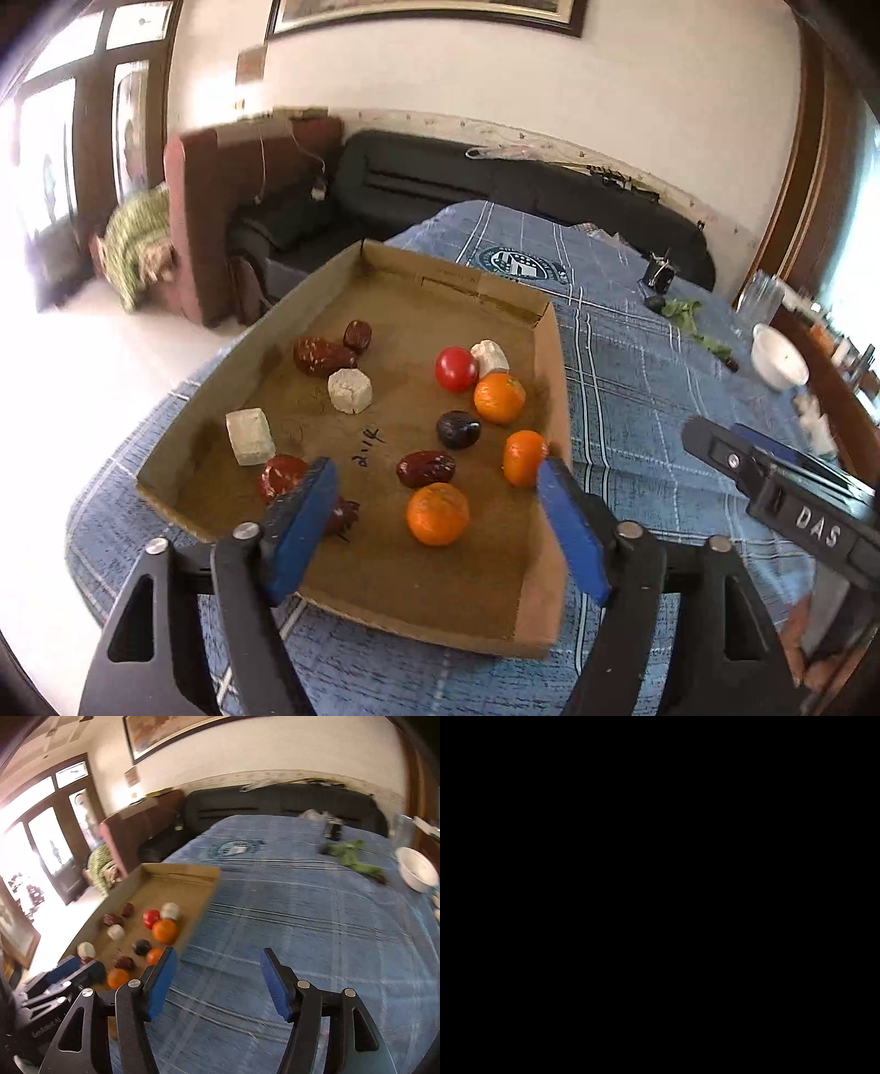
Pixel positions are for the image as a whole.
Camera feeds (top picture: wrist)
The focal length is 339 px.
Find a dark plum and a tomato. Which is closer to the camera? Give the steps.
Dark plum: at (458, 428), depth ~ 19.6 cm
Tomato: at (455, 368), depth ~ 23.1 cm
Compare the depths: 19.6 < 23.1
Closer: dark plum
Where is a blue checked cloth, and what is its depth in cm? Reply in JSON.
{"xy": [649, 385], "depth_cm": 30.6}
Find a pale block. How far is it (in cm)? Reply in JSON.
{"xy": [489, 356], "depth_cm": 24.2}
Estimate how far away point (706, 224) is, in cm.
114.1
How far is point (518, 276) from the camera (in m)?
0.42
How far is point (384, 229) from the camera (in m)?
1.40
